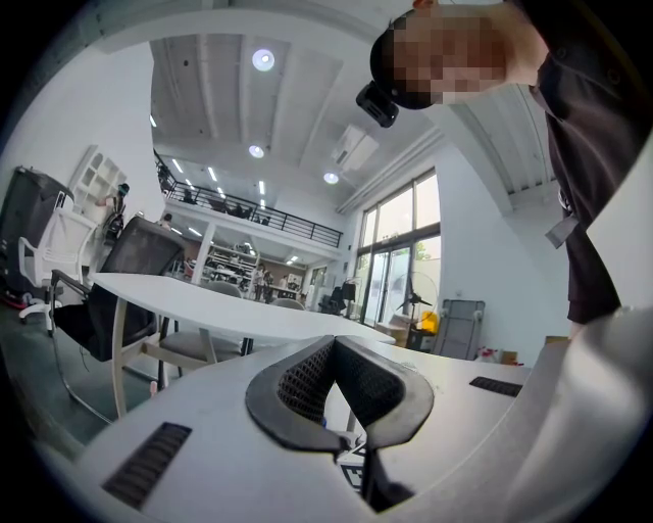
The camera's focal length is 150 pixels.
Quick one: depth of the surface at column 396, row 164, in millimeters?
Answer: 3709
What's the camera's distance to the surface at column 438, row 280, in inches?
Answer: 101.4
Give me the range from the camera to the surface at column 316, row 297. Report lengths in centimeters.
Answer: 578.4
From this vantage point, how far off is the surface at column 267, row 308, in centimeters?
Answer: 78.2
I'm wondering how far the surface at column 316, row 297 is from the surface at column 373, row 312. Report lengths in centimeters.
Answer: 244.9
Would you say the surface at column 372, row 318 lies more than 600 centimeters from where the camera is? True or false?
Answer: False
